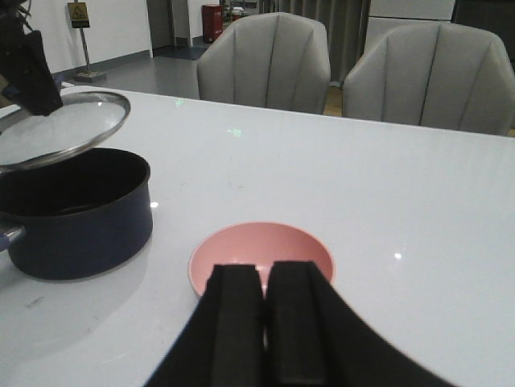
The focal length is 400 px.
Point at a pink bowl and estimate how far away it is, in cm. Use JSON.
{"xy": [260, 243], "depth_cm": 42.9}
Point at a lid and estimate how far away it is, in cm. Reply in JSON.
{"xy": [35, 141], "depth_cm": 41.9}
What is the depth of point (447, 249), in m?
0.485
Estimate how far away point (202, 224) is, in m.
0.525
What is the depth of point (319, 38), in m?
1.343
